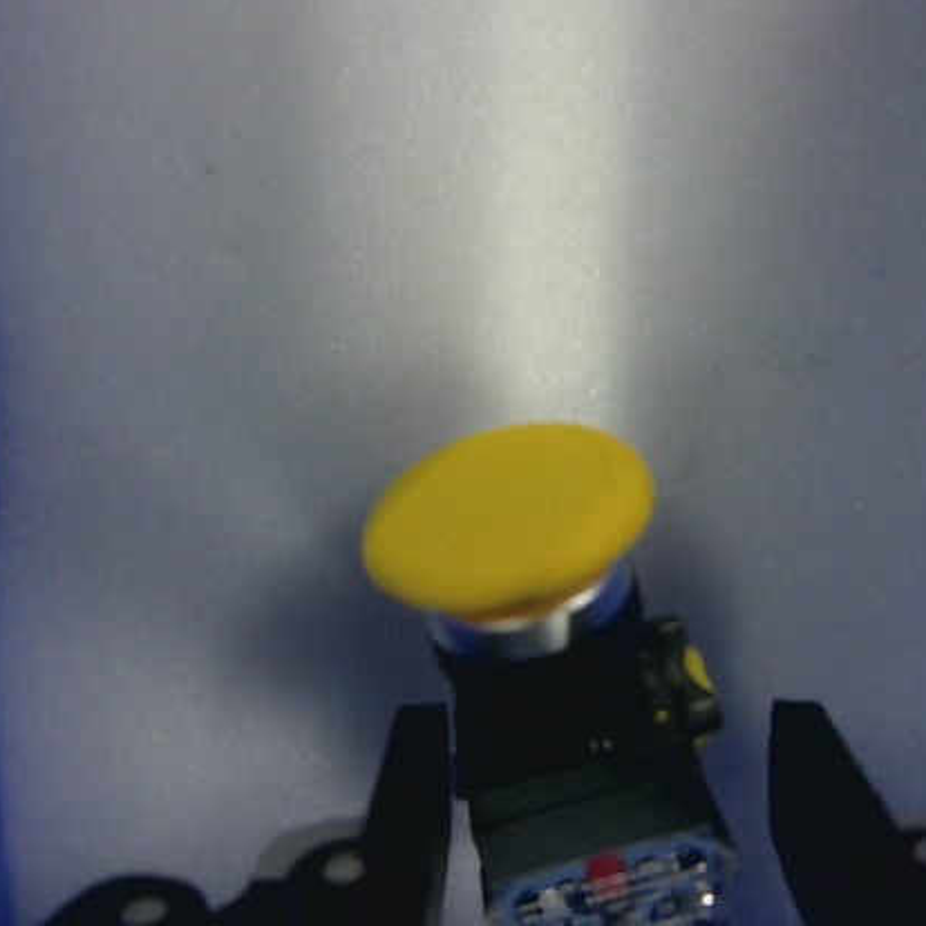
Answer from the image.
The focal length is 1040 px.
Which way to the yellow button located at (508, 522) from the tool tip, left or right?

For the yellow button located at (508, 522), it's left.

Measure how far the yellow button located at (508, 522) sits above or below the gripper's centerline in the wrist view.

Nudge it 41 mm up.

